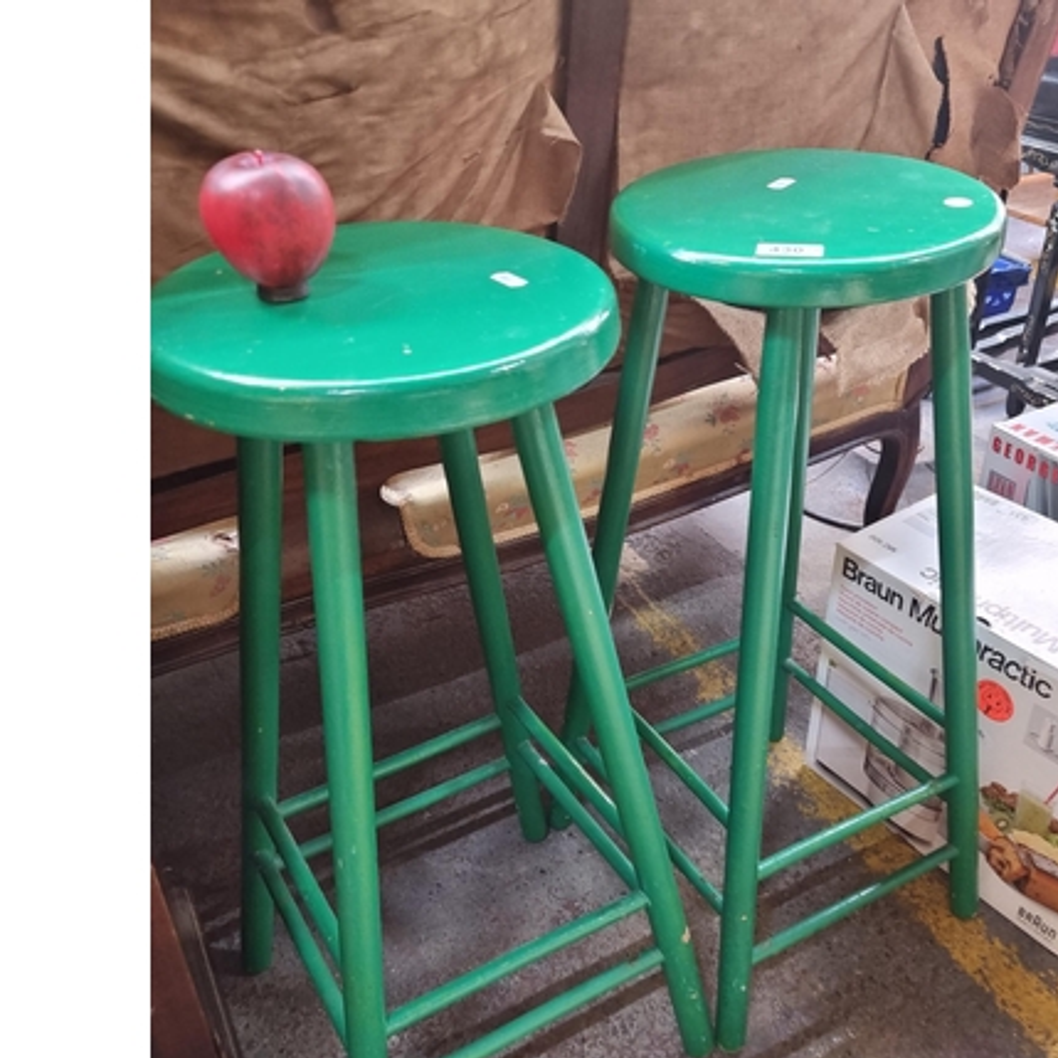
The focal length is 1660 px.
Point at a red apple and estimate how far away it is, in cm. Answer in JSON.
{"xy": [270, 220], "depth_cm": 104.6}
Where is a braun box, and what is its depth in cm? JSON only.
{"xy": [1004, 696], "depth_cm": 156.3}
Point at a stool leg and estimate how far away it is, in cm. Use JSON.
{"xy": [755, 664], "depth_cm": 132.8}
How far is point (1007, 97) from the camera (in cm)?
188.4
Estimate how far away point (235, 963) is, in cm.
159.0
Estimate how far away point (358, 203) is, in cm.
143.5
